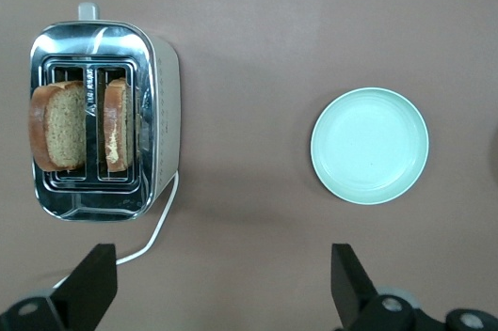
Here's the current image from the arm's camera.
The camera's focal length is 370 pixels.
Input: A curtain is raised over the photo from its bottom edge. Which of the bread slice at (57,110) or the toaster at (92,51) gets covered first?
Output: the bread slice
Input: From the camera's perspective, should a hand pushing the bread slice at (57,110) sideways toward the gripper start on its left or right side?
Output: left
